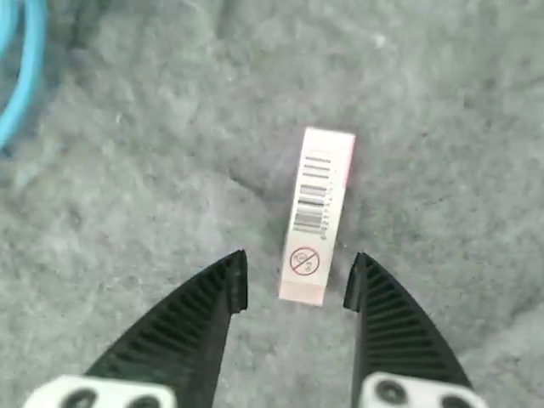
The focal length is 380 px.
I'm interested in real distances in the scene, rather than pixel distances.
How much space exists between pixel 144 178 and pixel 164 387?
0.258ft

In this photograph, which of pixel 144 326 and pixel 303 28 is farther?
pixel 303 28

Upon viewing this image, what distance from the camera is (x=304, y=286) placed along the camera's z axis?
0.425ft

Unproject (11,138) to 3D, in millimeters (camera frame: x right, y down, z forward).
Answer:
(-90, -22, 129)

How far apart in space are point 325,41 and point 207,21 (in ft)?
0.126

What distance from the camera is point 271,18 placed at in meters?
0.125

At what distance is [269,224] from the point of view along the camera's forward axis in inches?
5.50

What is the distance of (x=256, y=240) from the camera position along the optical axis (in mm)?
141

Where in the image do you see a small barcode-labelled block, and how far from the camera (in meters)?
(316, 212), 0.124 meters

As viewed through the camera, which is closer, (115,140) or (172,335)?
(172,335)

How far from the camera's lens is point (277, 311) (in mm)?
147

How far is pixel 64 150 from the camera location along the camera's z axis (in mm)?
131

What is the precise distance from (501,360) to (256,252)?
0.360ft

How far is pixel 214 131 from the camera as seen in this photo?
0.432 ft

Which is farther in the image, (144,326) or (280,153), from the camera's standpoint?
(280,153)

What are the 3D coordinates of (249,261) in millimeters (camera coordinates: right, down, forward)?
(-12, 21, 142)

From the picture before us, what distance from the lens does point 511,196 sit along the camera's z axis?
0.464ft
